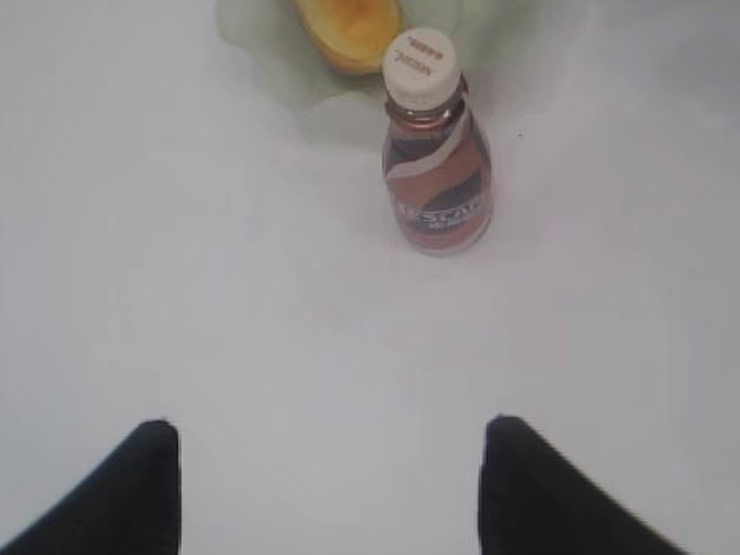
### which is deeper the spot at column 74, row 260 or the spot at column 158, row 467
spot at column 74, row 260

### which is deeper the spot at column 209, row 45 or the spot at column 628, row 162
spot at column 209, row 45

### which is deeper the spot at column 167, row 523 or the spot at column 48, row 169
spot at column 48, row 169

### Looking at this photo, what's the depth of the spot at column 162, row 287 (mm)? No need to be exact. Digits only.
501

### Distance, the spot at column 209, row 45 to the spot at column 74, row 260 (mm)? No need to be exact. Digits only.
180

